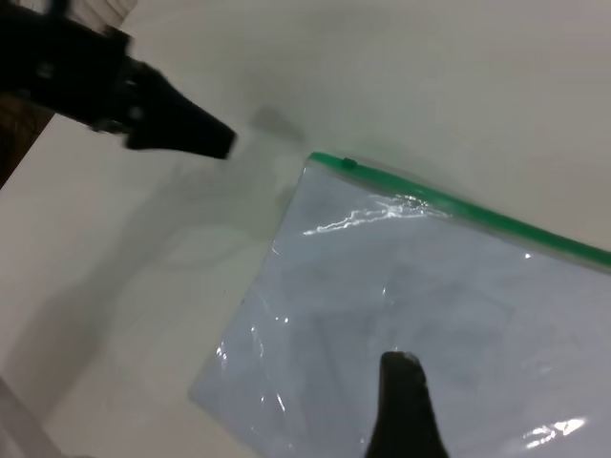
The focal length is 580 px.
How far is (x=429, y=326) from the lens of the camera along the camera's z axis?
399mm

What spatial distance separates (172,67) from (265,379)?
41.0 cm

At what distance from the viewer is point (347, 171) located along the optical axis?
491 mm

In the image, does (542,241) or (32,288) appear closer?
(542,241)

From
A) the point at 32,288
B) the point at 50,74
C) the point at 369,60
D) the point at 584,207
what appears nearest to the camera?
the point at 50,74

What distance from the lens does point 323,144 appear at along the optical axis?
519mm

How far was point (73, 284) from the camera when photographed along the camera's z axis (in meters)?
0.606

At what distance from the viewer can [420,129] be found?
18.68 inches

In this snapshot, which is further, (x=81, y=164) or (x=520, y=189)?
(x=81, y=164)

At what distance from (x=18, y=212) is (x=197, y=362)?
370 millimetres

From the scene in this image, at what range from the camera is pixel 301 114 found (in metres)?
0.549

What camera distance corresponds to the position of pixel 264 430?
1.406 ft

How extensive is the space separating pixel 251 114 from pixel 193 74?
0.121 meters

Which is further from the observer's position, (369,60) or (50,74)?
(369,60)

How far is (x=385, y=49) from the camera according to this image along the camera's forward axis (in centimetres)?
53.2

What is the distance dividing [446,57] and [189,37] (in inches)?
13.26

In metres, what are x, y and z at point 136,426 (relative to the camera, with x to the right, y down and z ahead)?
(-0.137, 0.161, 0.489)

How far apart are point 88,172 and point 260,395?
375 mm

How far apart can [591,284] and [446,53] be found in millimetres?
234

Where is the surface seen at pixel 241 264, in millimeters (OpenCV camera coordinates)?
(-52, 27, 507)

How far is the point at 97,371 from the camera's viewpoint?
0.537 m

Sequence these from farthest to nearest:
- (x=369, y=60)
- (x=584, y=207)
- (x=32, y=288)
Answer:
(x=32, y=288) > (x=369, y=60) > (x=584, y=207)

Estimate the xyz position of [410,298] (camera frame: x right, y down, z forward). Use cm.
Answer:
(7.9, 4.6, 41.5)
